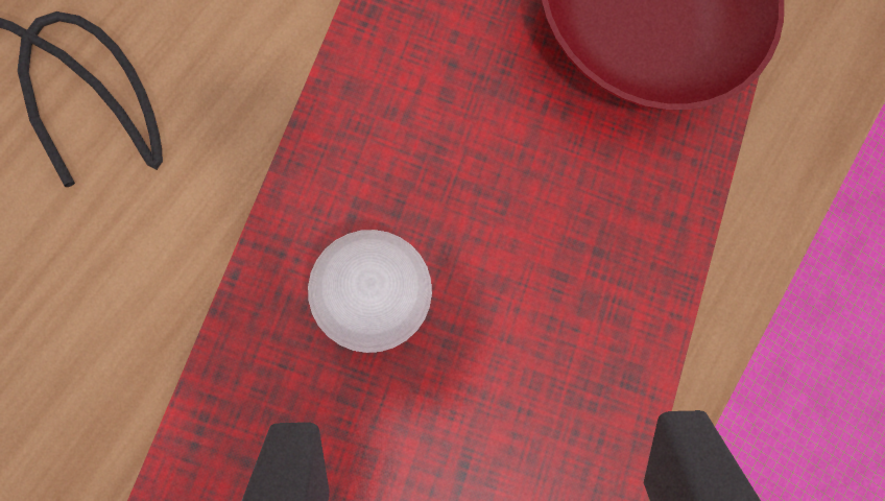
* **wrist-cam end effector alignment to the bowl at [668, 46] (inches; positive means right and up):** 4.6, 0.7
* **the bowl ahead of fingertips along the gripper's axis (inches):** 10.1
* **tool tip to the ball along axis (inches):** 4.7
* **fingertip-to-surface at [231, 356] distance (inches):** 7.7
